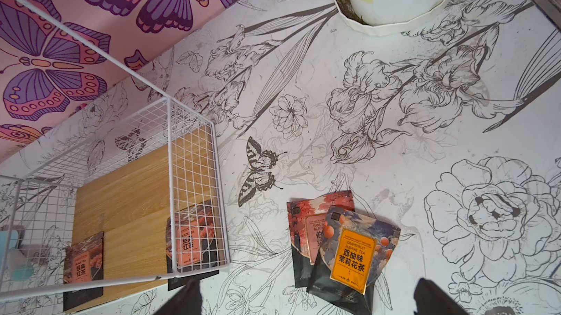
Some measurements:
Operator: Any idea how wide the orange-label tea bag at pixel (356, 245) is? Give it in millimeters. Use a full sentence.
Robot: The real-world width of the orange-label tea bag at pixel (356, 245) is close to 35 millimeters.
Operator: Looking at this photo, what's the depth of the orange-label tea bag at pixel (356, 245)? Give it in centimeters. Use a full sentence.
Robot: From where the picture was taken, the orange-label tea bag at pixel (356, 245) is about 24.4 centimeters away.
